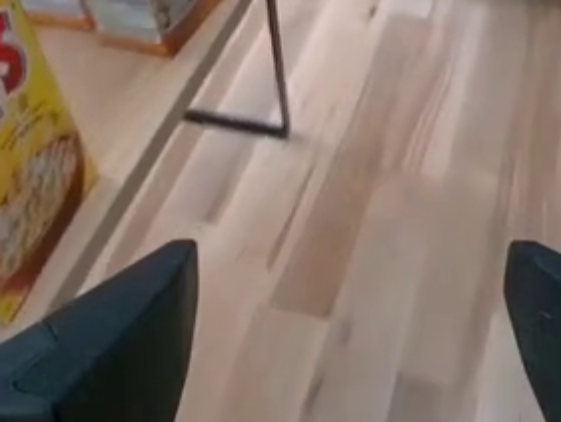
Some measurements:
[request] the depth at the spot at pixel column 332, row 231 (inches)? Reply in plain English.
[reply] Looking through the camera, the spot at pixel column 332, row 231 is about 16.6 in away.
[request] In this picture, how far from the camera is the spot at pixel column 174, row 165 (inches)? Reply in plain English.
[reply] The depth of the spot at pixel column 174, row 165 is 18.4 in.
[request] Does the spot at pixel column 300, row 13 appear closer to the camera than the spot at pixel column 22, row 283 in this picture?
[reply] no
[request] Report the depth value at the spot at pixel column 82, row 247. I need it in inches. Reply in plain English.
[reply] Relative to the camera, the spot at pixel column 82, row 247 sits at a depth of 9.9 in.
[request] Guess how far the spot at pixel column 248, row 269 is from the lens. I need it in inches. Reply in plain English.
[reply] The estimated depth of the spot at pixel column 248, row 269 from the camera is 16.1 in.
